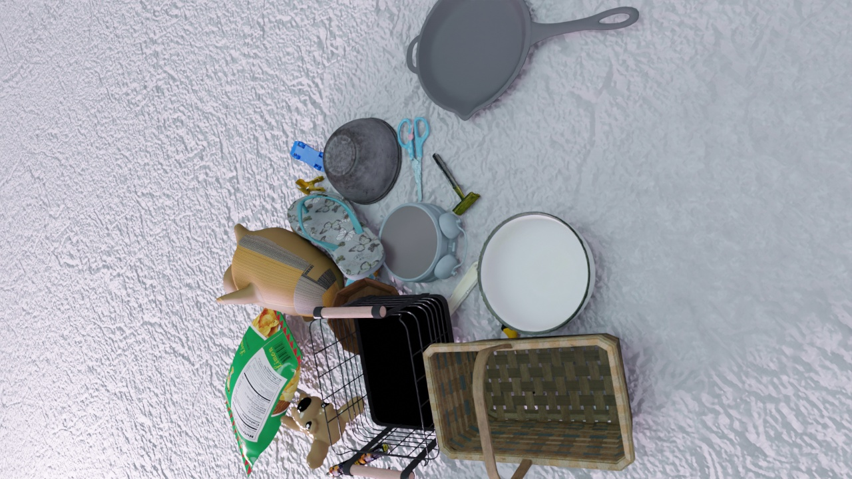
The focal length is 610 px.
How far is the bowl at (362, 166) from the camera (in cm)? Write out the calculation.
Edges: (363, 118), (363, 204)
True span parallel to the image plane ≈ 14.1 cm
Span in the image = 204 − 118 = 86 px
Distance from the camera = focal length × true span / span in the image = 610 × 14.1 / 86 = 100.0 cm
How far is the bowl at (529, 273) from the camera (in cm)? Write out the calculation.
Edges: (536, 212), (536, 335)
True span parallel to the image plane ≈ 15.7 cm
Span in the image = 335 − 212 = 123 px
Distance from the camera = focal length × true span / span in the image = 610 × 15.7 / 123 = 77.9 cm
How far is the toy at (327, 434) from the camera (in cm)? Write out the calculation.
Edges: (361, 396), (308, 465)
True span parallel to the image plane ≈ 14.2 cm
Span in the image = √((361 − 308)² + (465 − 396)²) = 87 px
Distance from the camera = focal length × true span / span in the image = 610 × 14.2 / 87 = 99.6 cm
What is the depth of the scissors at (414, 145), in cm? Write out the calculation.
Edges: (425, 118), (416, 201)
True span parallel to the image plane ≈ 13.0 cm
Span in the image = √((425 − 416)² + (201 − 118)²) = 83 px
Distance from the camera = focal length × true span / span in the image = 610 × 13.0 / 83 = 95.5 cm
